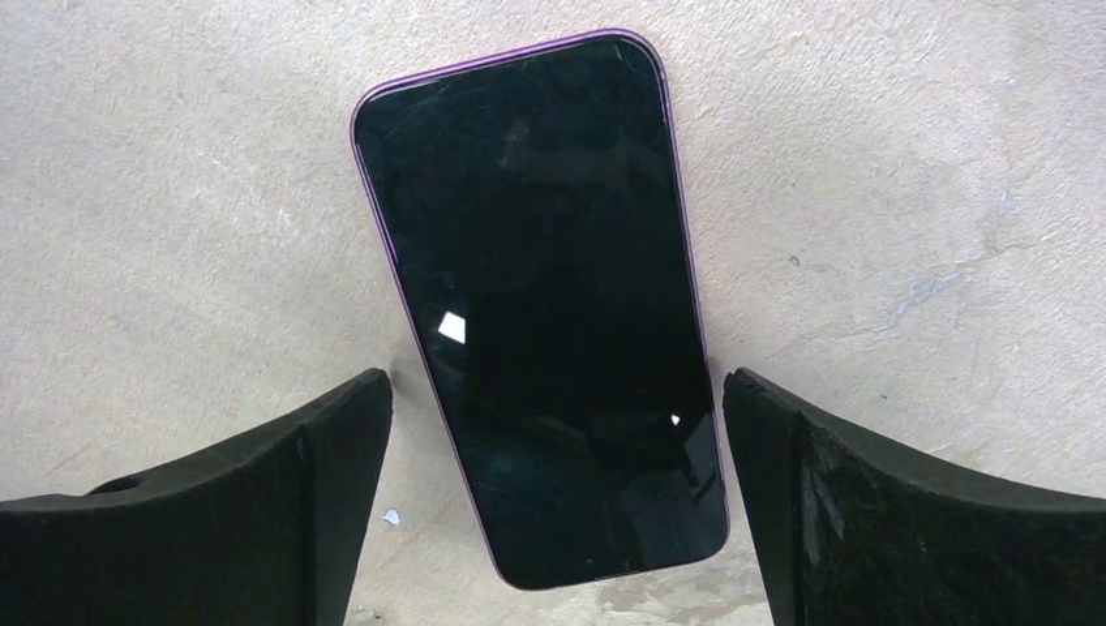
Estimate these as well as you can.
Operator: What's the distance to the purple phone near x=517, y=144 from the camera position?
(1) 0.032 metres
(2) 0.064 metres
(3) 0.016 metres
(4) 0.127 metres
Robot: 4
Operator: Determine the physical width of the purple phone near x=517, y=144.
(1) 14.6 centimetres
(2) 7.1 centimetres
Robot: 2
